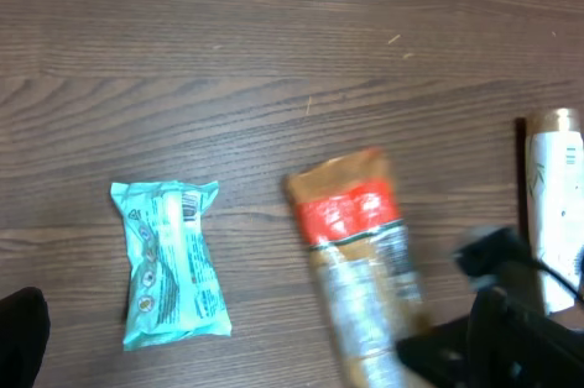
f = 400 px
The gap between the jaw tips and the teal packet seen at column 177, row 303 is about 22.8 centimeters.
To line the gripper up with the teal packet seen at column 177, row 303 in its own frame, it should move 5.6 centimeters left and 15.4 centimeters down.
